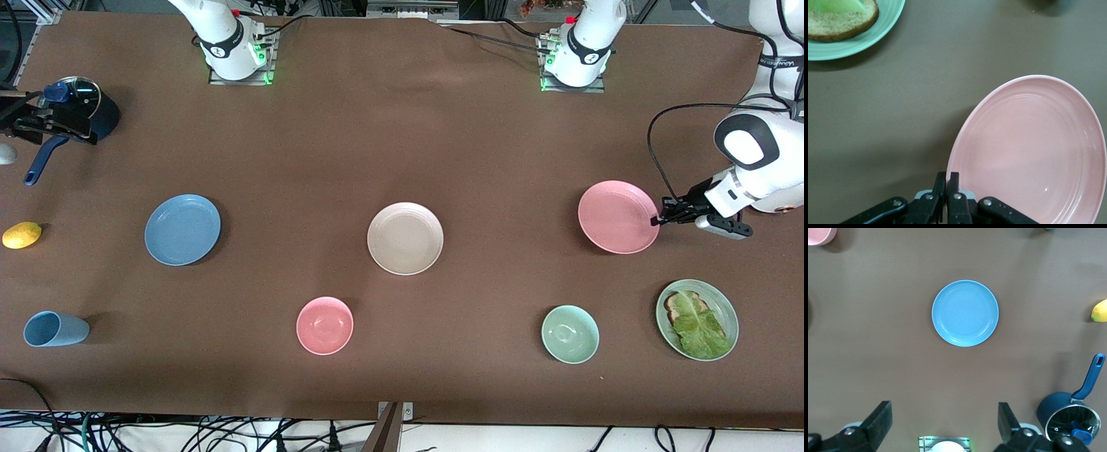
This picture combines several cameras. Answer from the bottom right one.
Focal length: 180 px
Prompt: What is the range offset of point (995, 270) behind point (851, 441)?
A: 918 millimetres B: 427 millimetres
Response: B

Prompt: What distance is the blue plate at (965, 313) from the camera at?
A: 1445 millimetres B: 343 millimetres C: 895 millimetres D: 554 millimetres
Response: D

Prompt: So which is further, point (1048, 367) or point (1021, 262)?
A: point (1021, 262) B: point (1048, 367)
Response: B

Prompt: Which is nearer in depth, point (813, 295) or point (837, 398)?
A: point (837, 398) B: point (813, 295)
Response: B

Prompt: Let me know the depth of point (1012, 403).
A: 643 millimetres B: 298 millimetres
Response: A

